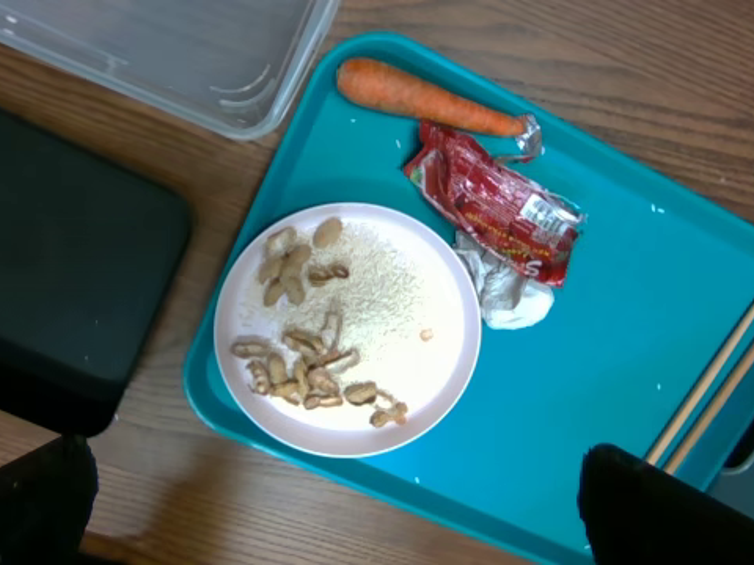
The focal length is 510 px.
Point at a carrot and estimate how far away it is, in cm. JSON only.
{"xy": [377, 85], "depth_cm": 31.7}
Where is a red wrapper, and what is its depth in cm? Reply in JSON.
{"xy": [497, 204], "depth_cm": 34.6}
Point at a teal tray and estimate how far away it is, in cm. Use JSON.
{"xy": [583, 379], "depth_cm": 39.3}
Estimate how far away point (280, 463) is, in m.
0.400
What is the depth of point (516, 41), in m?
0.342
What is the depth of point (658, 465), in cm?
41.2
